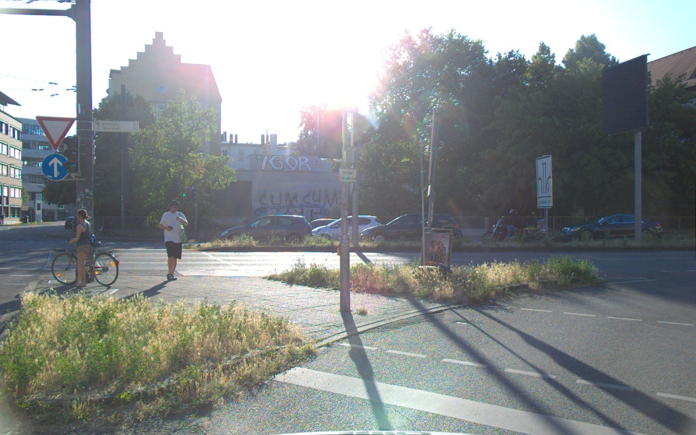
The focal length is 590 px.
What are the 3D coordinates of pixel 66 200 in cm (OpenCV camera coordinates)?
(-2288, -103, 4660)

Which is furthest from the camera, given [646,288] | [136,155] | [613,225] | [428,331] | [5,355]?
[136,155]

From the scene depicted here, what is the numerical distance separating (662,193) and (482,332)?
118ft

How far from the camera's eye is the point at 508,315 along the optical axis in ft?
30.6

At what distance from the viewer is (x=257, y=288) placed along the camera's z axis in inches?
486

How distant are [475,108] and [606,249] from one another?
2943 cm

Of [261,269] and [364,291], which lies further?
[261,269]

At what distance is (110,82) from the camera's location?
236ft

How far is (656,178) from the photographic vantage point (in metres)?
40.7

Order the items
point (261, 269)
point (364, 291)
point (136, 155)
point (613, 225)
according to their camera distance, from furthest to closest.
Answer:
point (136, 155)
point (613, 225)
point (261, 269)
point (364, 291)

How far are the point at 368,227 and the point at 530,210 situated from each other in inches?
931

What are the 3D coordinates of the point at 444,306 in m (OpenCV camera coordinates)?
(1.56, 1.51, 10.01)

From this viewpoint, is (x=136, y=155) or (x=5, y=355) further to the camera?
(x=136, y=155)

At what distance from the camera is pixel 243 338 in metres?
6.64

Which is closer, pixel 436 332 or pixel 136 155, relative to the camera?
pixel 436 332

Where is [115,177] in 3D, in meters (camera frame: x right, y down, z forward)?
(-18.25, -2.63, 44.85)

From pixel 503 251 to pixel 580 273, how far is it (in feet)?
28.2

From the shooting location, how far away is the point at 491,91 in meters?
51.3

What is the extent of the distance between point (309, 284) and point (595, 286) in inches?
254

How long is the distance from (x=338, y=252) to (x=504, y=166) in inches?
886

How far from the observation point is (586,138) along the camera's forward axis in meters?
40.0

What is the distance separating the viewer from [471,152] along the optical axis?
50.6m

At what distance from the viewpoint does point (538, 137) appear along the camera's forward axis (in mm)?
39308
